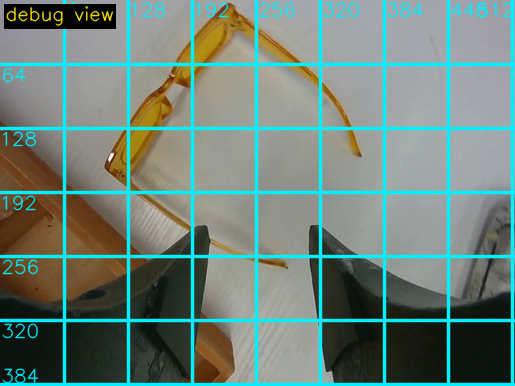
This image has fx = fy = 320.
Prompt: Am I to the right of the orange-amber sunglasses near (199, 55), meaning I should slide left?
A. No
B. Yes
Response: B

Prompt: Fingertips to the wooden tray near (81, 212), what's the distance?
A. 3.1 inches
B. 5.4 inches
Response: B

